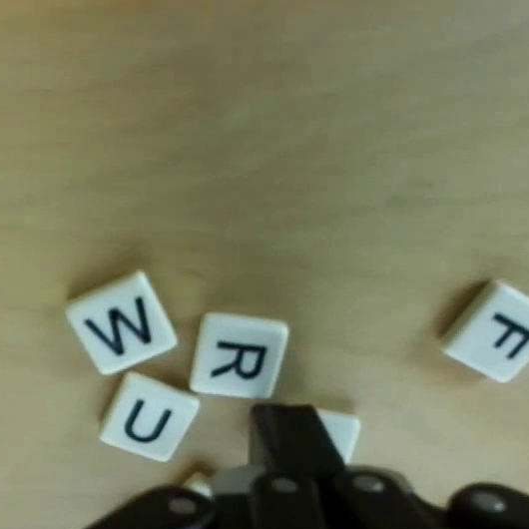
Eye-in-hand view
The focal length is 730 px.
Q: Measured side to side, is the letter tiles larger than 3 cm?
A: no
